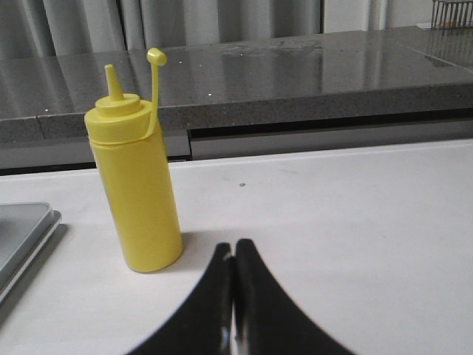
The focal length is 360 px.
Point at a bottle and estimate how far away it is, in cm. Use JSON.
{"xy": [138, 192], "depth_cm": 31.0}
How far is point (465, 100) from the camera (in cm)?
54.4
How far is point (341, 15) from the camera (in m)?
1.069
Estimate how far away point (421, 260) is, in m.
0.353
